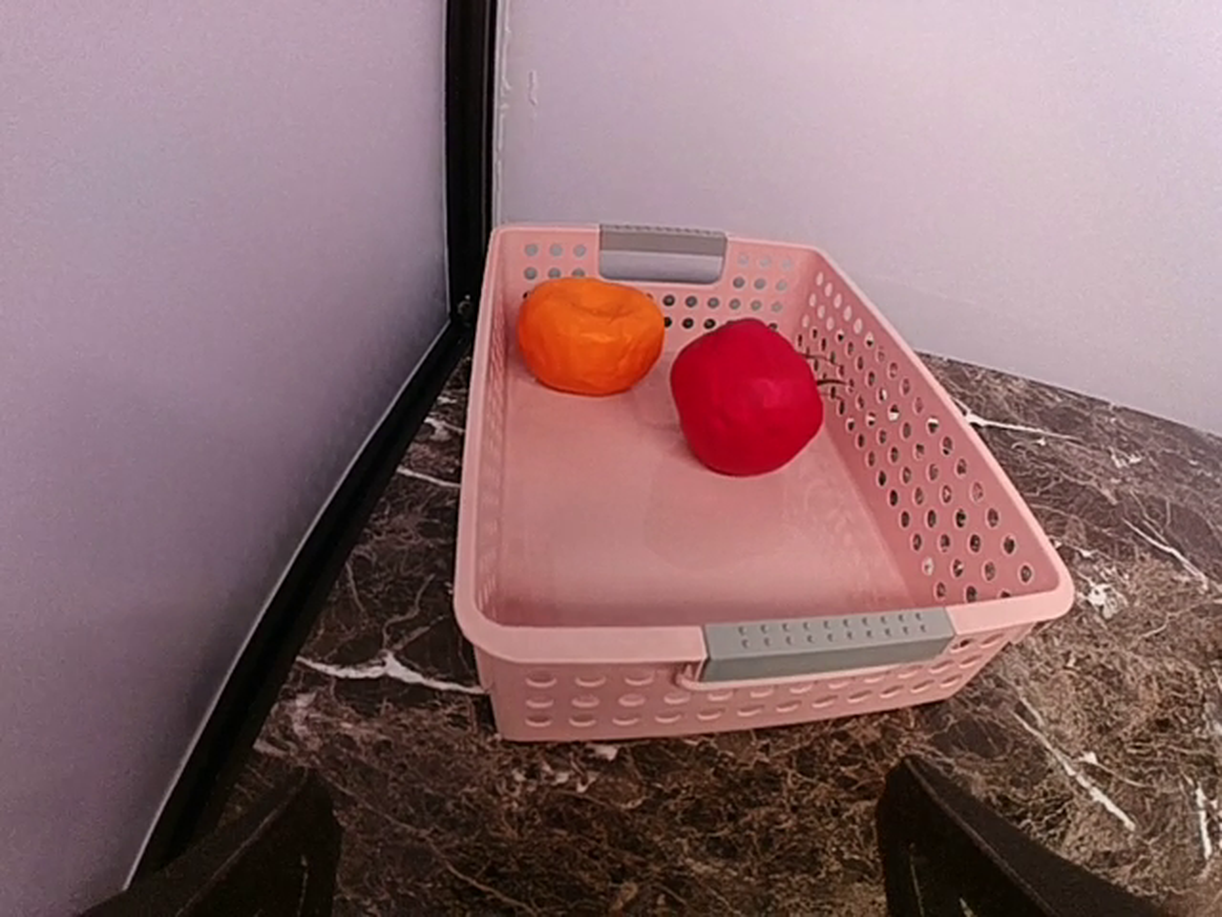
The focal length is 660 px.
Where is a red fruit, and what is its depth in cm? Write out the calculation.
Location: (745, 390)
Edges: (712, 331), (779, 466)
Apparent size = sqrt((779 - 712)^2 + (466 - 331)^2) = 151 px
True size ≈ 7.2 cm
Depth = focal length * true size / apparent size = 660 * 7.2 / 151 = 31.5 cm
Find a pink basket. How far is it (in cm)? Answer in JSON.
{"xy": [642, 593], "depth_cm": 27.8}
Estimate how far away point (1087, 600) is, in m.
0.29
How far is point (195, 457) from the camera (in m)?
0.23
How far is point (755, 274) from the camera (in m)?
0.40
